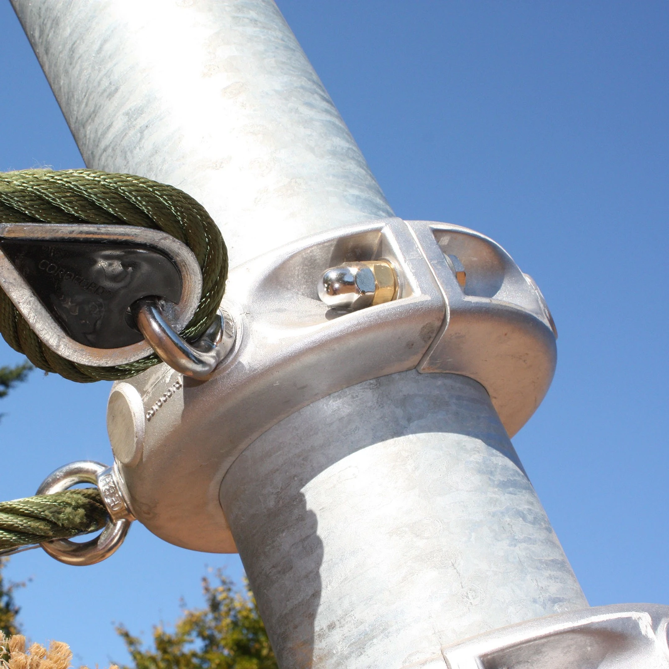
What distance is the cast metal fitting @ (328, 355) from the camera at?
~59.1 cm
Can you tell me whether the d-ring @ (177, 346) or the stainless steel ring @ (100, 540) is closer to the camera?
the d-ring
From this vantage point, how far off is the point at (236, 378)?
~59.1 cm
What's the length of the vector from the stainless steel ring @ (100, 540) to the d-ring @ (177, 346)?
~19.1 cm
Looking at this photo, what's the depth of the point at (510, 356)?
~66.0 cm
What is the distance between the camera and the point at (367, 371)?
~60.6 cm
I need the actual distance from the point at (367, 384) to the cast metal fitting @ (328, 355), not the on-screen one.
~2.9 cm
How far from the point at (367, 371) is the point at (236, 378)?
~6.2 cm
